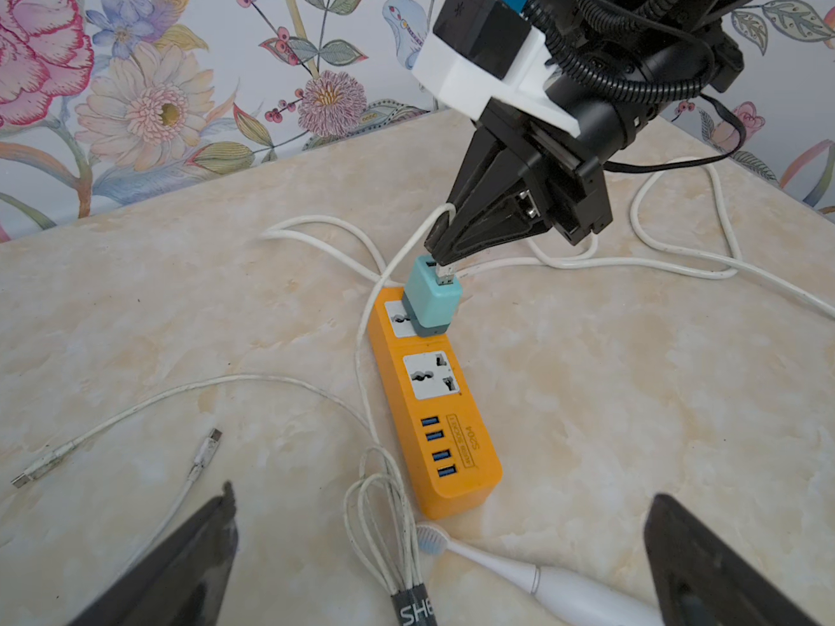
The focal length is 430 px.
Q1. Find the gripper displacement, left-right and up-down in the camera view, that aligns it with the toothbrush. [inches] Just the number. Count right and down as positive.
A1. 3.8, 7.1

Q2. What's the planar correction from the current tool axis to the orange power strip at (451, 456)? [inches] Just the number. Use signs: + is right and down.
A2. 0.2, 4.8

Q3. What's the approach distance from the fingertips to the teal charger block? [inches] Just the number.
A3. 7.7

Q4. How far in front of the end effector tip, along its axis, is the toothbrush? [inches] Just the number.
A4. 2.8

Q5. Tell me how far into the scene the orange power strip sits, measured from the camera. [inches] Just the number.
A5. 10.4

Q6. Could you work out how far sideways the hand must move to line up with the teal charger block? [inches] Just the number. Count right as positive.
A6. -0.4

